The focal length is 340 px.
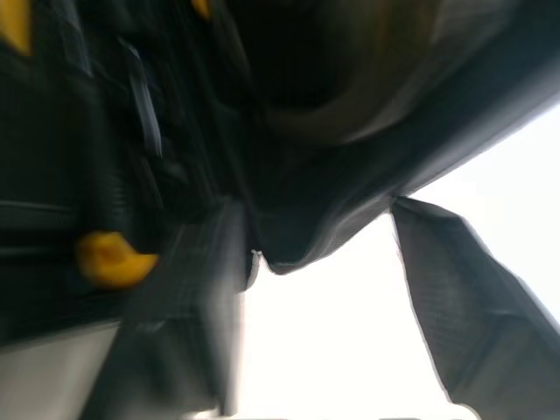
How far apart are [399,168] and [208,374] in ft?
0.212

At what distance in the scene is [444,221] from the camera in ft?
0.244

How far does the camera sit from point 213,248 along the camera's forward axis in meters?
0.067

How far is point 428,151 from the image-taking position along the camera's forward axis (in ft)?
0.272

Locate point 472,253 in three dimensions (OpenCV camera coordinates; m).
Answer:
(0.037, 0.008, 0.066)

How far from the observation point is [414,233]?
0.083 meters

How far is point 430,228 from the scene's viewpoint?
77mm

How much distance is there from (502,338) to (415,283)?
0.080ft

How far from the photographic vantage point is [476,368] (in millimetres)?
63

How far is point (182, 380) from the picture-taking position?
0.199ft

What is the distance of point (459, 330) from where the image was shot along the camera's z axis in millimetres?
66

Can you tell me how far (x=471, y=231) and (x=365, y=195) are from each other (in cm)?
2.9

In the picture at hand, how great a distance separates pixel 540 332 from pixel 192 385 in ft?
0.198

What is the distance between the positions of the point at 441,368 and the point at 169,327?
5.6 cm

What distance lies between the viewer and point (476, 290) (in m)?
0.062

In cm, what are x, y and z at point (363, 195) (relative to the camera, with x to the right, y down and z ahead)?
(2.3, -0.4, 9.3)

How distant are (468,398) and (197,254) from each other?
2.33 inches

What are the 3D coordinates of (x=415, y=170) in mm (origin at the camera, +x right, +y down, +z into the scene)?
(34, -10, 86)
